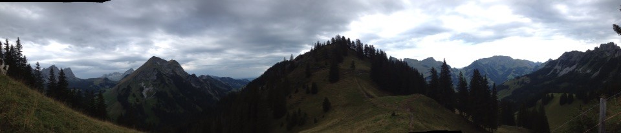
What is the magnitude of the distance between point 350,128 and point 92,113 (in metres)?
70.5

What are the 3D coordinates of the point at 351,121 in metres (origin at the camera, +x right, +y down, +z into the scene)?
(9.39, 12.64, 67.50)

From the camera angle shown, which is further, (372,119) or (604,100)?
(372,119)

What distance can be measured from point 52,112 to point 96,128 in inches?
124

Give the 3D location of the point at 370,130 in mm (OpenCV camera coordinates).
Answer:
(8807, 9379, 43469)

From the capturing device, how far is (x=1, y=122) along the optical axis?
16938mm

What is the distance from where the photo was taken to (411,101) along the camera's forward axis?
76875 millimetres

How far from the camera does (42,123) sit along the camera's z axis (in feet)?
63.9

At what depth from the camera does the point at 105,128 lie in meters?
25.2

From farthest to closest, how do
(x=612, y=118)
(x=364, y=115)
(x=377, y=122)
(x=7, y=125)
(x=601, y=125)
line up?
(x=364, y=115) > (x=377, y=122) > (x=612, y=118) > (x=7, y=125) > (x=601, y=125)

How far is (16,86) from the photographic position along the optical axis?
24.1 meters

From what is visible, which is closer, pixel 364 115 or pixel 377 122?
pixel 377 122

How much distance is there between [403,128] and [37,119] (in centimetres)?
3771

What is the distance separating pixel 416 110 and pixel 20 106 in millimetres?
64876

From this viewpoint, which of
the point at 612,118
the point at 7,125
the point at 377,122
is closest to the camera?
the point at 7,125

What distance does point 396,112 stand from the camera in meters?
60.3

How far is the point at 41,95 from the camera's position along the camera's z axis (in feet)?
84.1

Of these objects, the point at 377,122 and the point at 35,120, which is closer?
the point at 35,120

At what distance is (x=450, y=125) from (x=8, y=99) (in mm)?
75946

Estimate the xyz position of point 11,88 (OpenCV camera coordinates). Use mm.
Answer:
(-23348, 1691, 23047)

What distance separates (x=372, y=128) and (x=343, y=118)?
3370 cm

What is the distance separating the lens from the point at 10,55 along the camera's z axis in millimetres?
76438

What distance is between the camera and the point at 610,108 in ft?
130
